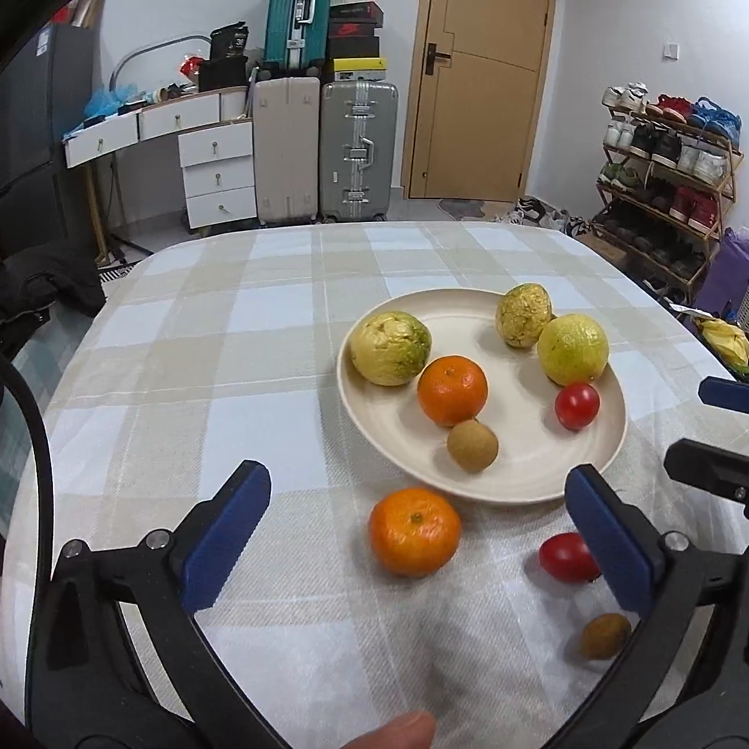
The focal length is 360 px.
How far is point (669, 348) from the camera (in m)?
0.32
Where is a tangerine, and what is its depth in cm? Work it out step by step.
Location: (453, 383)
Edges: (419, 402), (485, 377)
Span in pixels = √((485 - 419)² + (402 - 377)²) = 71 px
Actual span ≈ 4.0 cm
Depth = focal length · actual span / span in pixels = 360 · 4.0 / 71 = 20.3 cm
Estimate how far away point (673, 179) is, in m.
1.11
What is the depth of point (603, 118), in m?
1.45
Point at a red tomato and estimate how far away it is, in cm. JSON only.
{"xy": [564, 558], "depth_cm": 13.5}
